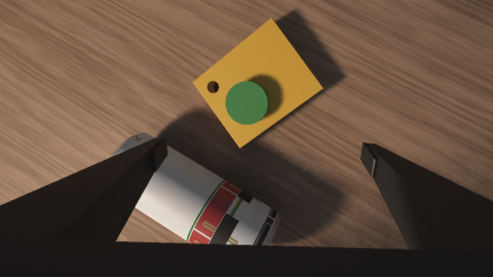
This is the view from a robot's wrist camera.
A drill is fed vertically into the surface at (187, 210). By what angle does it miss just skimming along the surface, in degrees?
Approximately 76 deg
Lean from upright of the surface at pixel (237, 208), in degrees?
Approximately 34 deg
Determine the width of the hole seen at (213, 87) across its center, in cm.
Approximately 1.0 cm
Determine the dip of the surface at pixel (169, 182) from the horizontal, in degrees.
Approximately 36 deg
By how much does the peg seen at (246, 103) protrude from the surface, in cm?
Approximately 0.9 cm
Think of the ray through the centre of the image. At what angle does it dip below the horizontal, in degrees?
Approximately 73 deg
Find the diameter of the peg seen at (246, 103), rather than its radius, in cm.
Approximately 3.3 cm
